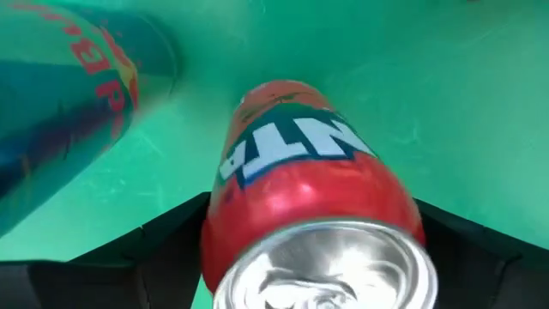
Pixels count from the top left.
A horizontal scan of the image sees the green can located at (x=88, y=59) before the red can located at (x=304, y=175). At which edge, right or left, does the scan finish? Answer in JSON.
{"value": "right"}

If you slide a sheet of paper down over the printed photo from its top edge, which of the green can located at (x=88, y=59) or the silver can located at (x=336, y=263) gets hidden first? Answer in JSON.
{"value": "the green can"}

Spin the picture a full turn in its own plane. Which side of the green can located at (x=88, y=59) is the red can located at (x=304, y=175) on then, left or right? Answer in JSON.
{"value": "right"}

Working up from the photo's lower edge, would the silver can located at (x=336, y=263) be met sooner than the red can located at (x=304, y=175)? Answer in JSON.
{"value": "yes"}

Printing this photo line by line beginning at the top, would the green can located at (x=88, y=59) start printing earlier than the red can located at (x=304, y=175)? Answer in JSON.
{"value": "yes"}

